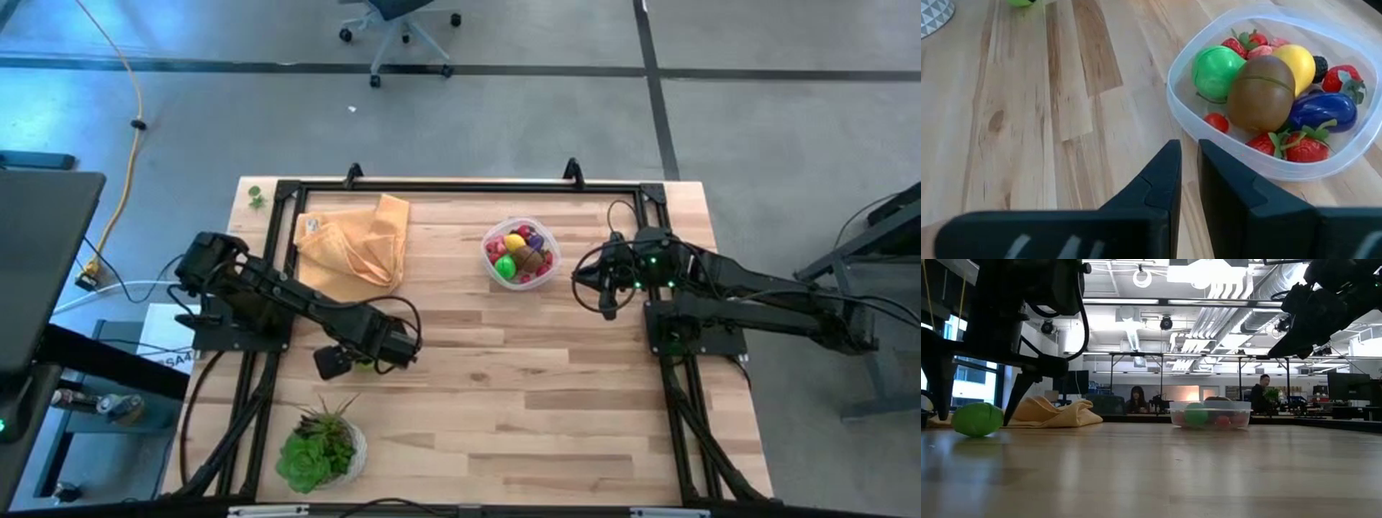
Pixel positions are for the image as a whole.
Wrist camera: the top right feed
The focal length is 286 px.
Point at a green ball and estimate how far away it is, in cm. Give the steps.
Position in the image: (1219, 72)
Edge pixels: (1201, 96), (1226, 47)
Size in pixels = sqrt((1226 - 1201)**2 + (96 - 47)**2) = 55 px
Physical size ~ 5.1 cm
Distance from the camera = focal length * physical size / size in pixels = 286 * 5.1 / 55 = 26.5 cm
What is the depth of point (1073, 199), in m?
0.258
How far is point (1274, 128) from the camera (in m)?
0.225
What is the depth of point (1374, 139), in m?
0.247
